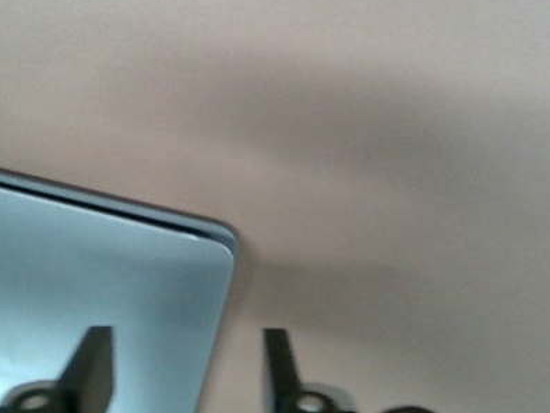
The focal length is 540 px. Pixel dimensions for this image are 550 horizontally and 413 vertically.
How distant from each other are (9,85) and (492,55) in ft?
0.68

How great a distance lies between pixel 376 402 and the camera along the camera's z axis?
295 mm

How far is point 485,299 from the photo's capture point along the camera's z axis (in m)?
0.27

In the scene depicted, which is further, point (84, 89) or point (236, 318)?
point (236, 318)

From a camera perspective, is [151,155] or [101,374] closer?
[101,374]

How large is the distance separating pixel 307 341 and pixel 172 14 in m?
0.17

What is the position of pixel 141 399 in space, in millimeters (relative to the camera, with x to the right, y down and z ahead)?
(-69, 99, 280)

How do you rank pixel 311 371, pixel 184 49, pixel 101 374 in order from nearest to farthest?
pixel 101 374 < pixel 184 49 < pixel 311 371

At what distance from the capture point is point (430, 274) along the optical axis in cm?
26.8

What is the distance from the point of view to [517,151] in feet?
0.81

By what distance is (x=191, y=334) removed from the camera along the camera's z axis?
0.873ft

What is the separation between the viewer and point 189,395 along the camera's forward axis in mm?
282

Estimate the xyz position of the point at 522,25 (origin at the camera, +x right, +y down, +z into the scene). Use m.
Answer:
(0.102, -0.075, 0.226)

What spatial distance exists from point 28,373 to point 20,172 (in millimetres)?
105

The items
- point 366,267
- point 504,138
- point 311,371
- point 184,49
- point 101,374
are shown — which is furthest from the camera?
point 311,371

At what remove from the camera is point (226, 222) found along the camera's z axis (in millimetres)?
253

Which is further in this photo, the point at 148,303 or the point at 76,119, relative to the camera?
the point at 148,303

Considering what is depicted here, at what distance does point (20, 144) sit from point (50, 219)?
1.47 inches

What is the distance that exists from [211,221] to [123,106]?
66 millimetres

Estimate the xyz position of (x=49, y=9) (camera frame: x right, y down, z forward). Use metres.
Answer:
(-0.095, -0.083, 0.214)

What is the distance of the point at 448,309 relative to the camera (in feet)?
0.90

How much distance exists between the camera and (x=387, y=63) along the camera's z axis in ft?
0.75

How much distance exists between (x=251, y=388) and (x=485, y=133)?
0.17 m
